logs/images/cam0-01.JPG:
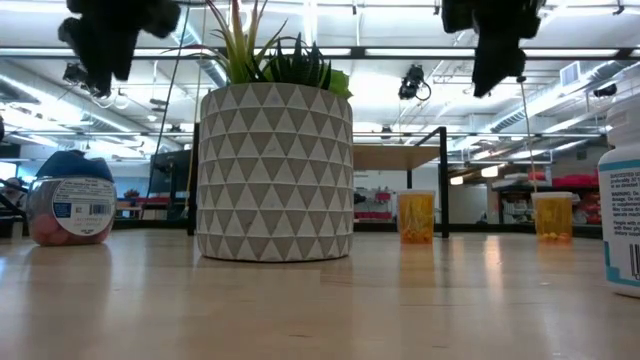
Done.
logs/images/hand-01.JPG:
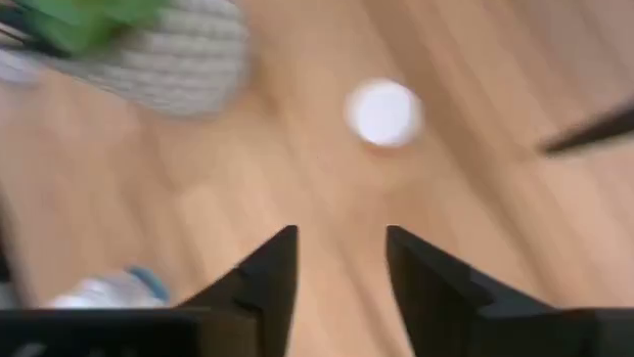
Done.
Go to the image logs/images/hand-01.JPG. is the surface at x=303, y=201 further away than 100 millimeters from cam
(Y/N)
Y.

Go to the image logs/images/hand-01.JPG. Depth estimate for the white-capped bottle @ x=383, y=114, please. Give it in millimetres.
227

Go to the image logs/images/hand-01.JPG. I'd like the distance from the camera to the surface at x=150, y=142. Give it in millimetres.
331

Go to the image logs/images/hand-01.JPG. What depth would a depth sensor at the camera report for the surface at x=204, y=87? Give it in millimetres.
277

